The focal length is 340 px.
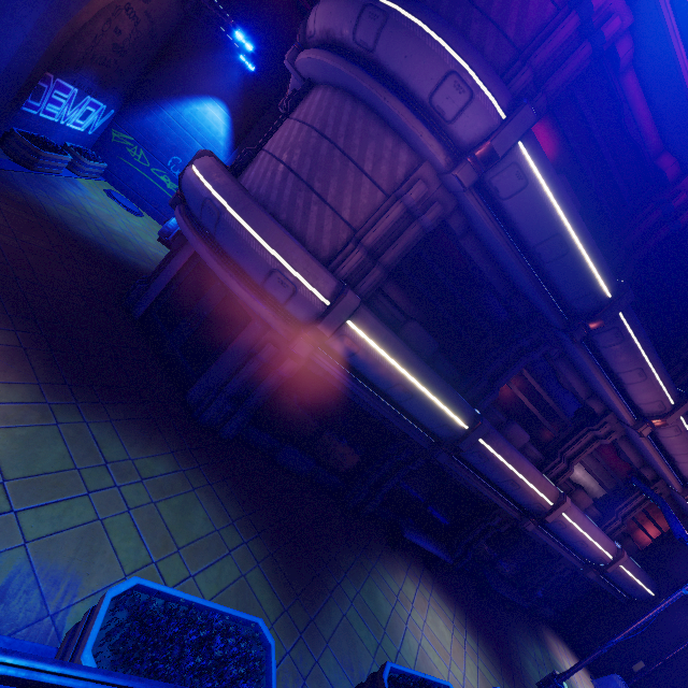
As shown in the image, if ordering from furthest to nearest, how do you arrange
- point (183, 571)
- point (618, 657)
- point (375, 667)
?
point (618, 657), point (375, 667), point (183, 571)

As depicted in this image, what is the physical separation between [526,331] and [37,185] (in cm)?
1585

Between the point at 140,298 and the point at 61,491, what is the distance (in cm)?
608

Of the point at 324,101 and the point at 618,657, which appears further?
the point at 618,657

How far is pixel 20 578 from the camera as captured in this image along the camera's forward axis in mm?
3820

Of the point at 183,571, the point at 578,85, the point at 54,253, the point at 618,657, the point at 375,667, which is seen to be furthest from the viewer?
the point at 618,657

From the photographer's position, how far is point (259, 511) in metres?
7.40

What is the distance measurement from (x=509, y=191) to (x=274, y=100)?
15.3 meters

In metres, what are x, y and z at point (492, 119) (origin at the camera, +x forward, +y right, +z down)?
(6.23, 2.70, -4.06)

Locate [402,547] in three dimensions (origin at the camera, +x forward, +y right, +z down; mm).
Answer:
(10891, 1855, 6449)

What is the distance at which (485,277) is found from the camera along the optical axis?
8.73 m

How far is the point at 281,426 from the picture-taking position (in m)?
9.32

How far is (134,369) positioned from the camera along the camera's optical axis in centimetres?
792

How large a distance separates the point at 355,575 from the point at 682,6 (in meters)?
12.7

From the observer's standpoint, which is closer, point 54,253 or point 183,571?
point 183,571

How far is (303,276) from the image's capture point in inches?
266

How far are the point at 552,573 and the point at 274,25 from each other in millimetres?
27322

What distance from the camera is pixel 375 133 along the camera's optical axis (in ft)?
23.6

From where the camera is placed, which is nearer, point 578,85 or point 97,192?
point 578,85

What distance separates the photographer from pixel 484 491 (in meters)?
10.6

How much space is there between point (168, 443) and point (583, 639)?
20704 mm

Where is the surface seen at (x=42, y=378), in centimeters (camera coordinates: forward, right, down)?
(594, -521, 60)

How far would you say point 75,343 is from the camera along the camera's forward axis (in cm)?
716
